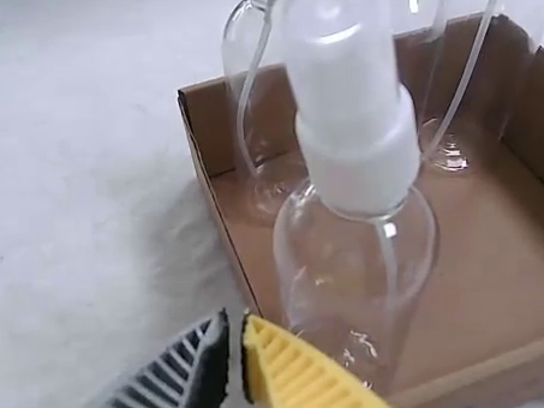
[request] depth check: the spot at pixel column 353, row 231 vs the spot at pixel column 99, row 6, which is farther
[reply] The spot at pixel column 99, row 6.
[request] camera to the spot at pixel column 52, row 43 longer than camera to the spot at pixel column 450, row 267?
[reply] Yes.
[request] Which one is closer to the lens, the spot at pixel column 148, row 77 or the spot at pixel column 144, row 339, in this image?
[reply] The spot at pixel column 144, row 339.
[request] What's the length of the vector from the spot at pixel column 148, row 77 to the spot at pixel column 144, row 339 (millimeters)? Roughly is fine.
[reply] About 167 mm.
[request] Give the depth of the spot at pixel column 25, row 331 relative to the camera. Give it in millimeters. Roughly is fine.
[reply] About 213 mm.
[request] how far is it the spot at pixel column 52, row 43 to the spot at pixel column 450, row 267
Give it in millimeters. Roughly is fine.
[reply] About 272 mm.
[request] How far off is the spot at pixel column 99, row 6 from the spot at pixel column 353, row 231 (millimeters)? Roughly is fine.
[reply] About 310 mm.
